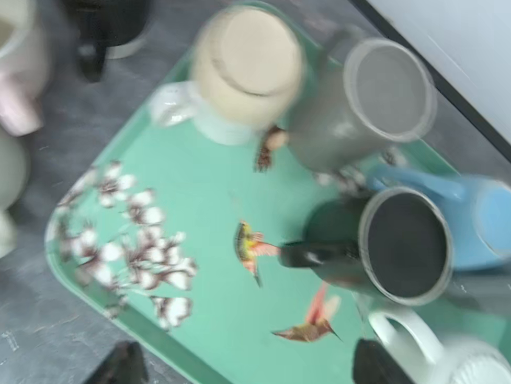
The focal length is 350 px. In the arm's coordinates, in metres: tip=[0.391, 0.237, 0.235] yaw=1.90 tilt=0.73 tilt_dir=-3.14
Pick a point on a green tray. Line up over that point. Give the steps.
Green tray: at (209, 325)
Going straight down, the gripper lands at: (174, 278)
Gap right in the image ≈ 0.031 m
Gap up in the image ≈ -0.037 m
Image right, in the arm's axes = (cos(yaw), sin(yaw)) = (cos(1.90), sin(1.90)) = (-0.323, 0.946)
Image up, in the arm's axes = (-sin(yaw), cos(yaw)) = (-0.946, -0.323)
Move = gap right × image right + gap up × image up = 0.031 × (-0.323, 0.946) + (-0.037) × (-0.946, -0.323) = (0.025, 0.041) m
Target = tip + move = (0.391, 0.237) + (0.025, 0.041) = (0.416, 0.278) m
Length of the move = √(0.025² + 0.041²) = 0.048 m
Lined up before moving (within 0.02 m)? 0.048 ≥ 0.02, so no
